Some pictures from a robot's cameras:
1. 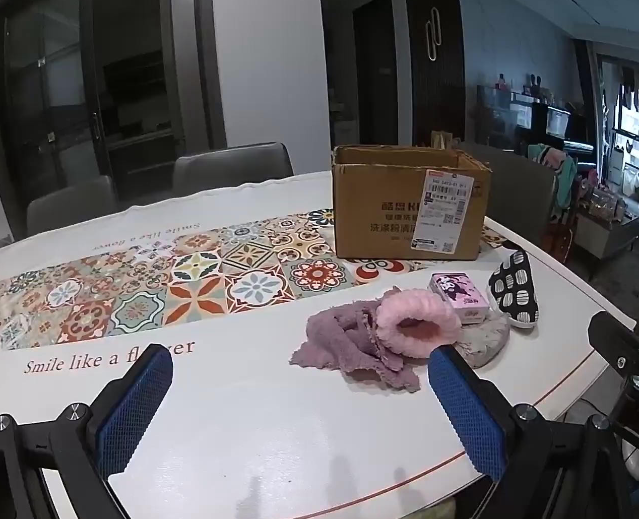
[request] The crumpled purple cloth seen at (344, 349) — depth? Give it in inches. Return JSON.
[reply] {"estimate_in": 11.3}
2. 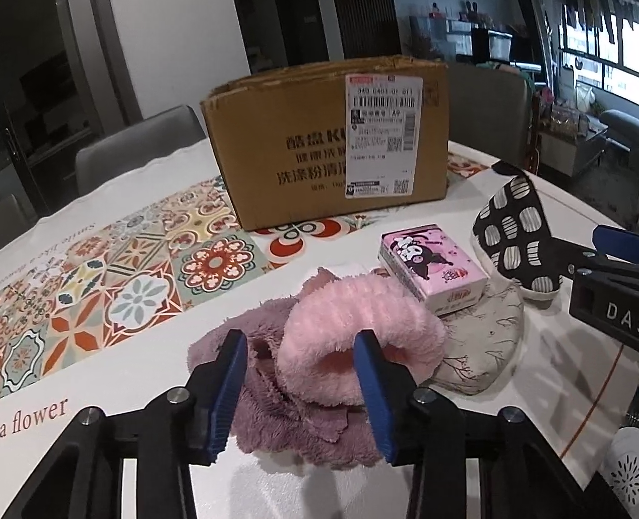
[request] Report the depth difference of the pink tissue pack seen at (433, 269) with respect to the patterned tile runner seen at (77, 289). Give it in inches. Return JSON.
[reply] {"estimate_in": -4.1}
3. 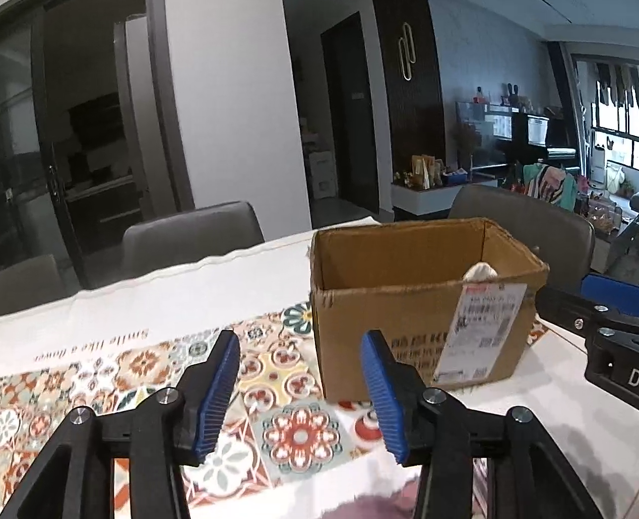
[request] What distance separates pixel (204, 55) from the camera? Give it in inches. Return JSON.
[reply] {"estimate_in": 45.4}
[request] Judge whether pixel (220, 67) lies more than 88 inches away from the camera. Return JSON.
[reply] {"estimate": false}
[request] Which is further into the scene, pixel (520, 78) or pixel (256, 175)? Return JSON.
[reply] {"estimate": "pixel (520, 78)"}
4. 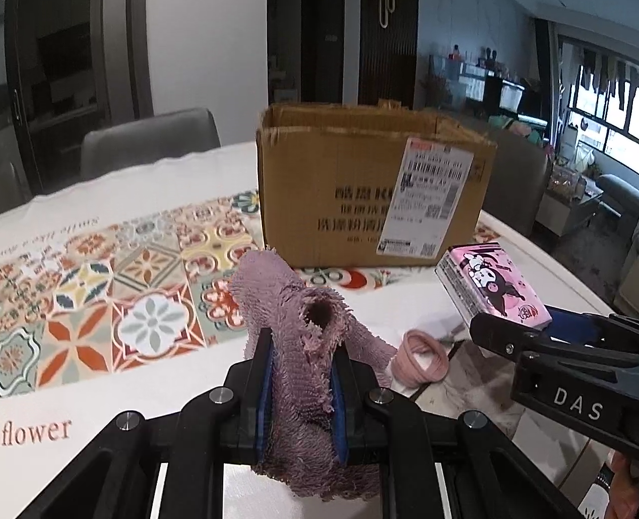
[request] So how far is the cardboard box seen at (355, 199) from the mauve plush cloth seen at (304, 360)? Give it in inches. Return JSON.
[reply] {"estimate_in": 8.4}
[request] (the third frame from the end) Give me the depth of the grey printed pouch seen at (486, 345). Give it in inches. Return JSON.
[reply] {"estimate_in": 6.4}
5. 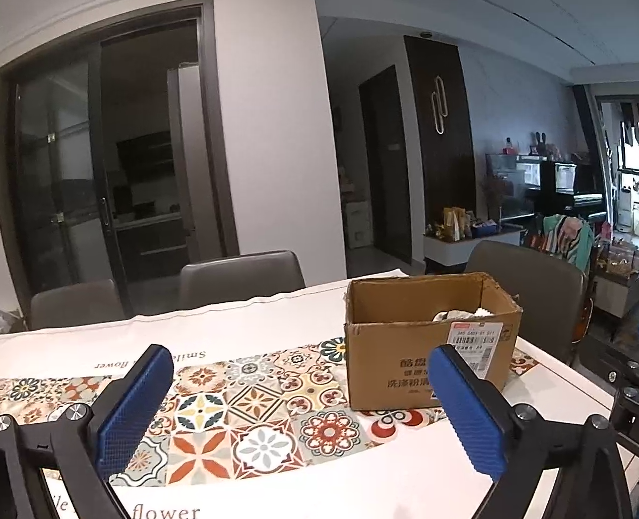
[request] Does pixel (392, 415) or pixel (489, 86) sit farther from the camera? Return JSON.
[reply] {"estimate": "pixel (489, 86)"}
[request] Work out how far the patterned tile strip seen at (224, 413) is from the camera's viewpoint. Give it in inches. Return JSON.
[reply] {"estimate_in": 16.4}
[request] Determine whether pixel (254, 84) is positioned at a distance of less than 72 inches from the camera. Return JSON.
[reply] {"estimate": true}
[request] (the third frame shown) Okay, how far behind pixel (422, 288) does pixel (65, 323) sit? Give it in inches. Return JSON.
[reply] {"estimate_in": 9.6}
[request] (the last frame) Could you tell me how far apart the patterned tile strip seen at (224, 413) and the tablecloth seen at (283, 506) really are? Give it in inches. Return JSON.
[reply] {"estimate_in": 7.6}
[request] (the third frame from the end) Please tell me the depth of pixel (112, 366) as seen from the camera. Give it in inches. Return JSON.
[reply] {"estimate_in": 15.0}
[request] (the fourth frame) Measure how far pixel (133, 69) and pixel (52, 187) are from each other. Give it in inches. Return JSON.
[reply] {"estimate_in": 98.1}
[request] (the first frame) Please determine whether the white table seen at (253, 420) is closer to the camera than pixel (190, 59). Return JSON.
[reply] {"estimate": true}
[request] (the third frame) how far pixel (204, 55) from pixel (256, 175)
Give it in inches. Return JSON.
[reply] {"estimate_in": 26.3}
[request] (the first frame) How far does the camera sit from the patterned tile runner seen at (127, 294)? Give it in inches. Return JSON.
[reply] {"estimate_in": 16.6}
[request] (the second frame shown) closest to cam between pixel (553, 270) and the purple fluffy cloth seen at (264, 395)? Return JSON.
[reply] {"estimate": "purple fluffy cloth seen at (264, 395)"}
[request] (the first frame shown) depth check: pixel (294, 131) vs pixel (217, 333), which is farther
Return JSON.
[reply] {"estimate": "pixel (294, 131)"}
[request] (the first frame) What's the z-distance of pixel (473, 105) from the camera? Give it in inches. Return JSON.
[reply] {"estimate_in": 104.3}
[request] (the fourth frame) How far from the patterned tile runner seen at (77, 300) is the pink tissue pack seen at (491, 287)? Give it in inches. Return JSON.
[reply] {"estimate_in": 15.4}
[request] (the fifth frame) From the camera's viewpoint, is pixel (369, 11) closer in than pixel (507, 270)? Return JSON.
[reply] {"estimate": false}
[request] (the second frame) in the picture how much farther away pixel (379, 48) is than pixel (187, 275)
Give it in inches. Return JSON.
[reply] {"estimate_in": 80.5}
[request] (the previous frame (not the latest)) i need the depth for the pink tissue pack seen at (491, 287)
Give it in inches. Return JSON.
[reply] {"estimate_in": 6.5}
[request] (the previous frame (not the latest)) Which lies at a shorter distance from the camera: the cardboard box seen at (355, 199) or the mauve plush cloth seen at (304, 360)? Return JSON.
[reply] {"estimate": "mauve plush cloth"}
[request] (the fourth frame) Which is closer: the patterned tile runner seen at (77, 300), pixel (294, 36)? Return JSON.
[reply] {"estimate": "patterned tile runner seen at (77, 300)"}
